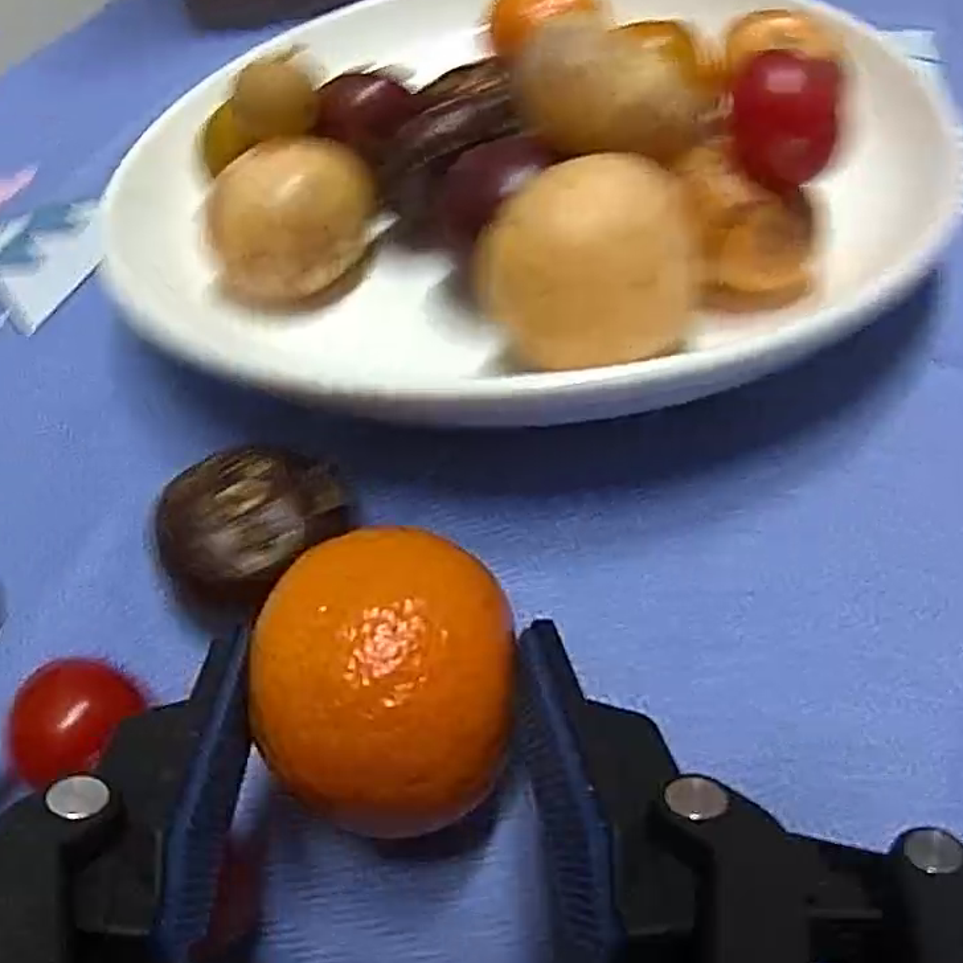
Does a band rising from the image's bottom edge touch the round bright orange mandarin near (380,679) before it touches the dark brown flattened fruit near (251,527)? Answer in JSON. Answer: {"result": "yes"}
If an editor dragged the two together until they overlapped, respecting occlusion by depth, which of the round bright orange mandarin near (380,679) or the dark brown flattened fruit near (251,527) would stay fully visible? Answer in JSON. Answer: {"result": "the round bright orange mandarin"}
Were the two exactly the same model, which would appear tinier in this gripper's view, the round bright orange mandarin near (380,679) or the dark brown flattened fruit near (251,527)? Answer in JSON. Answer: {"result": "the dark brown flattened fruit"}
